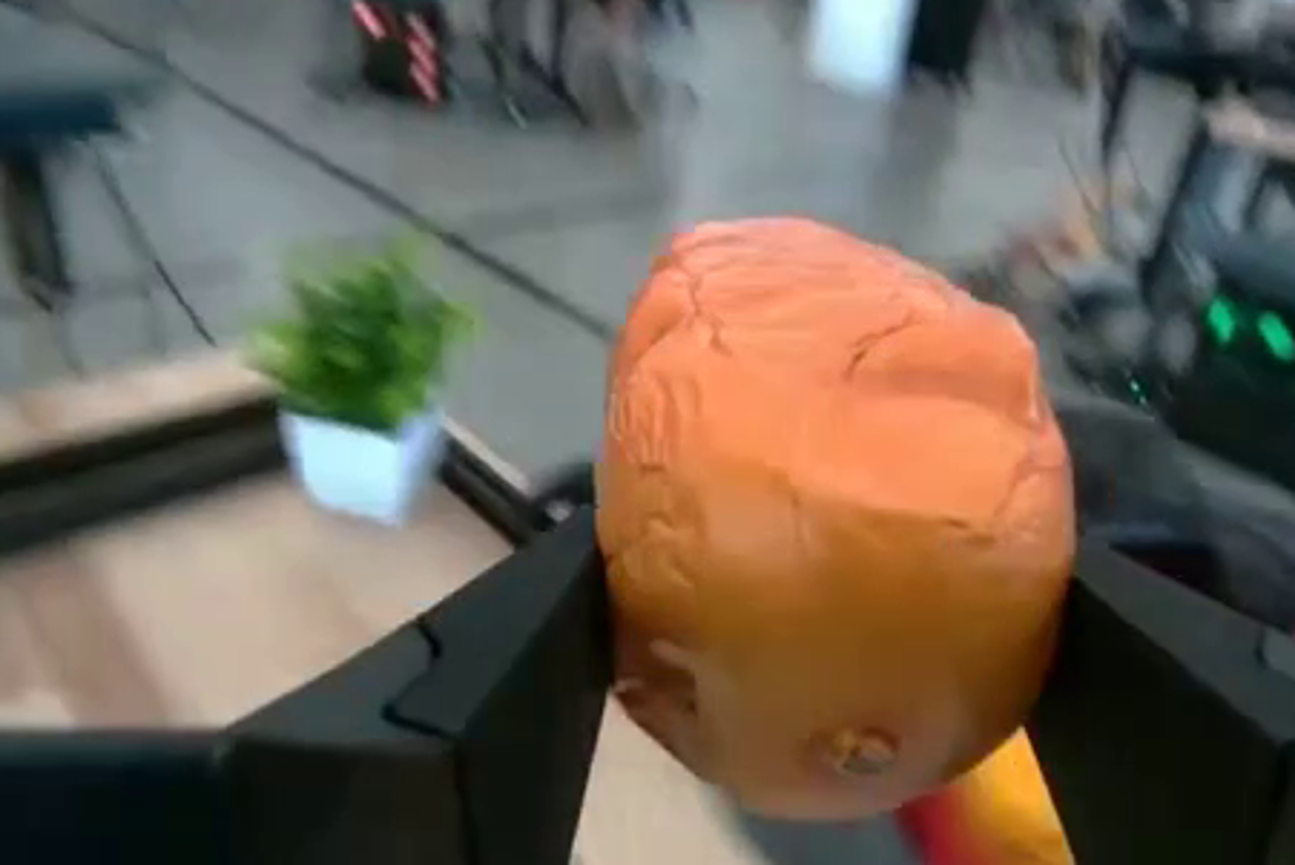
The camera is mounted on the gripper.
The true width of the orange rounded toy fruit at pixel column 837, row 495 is 1.8 in.
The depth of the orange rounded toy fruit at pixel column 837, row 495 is 3.1 in.
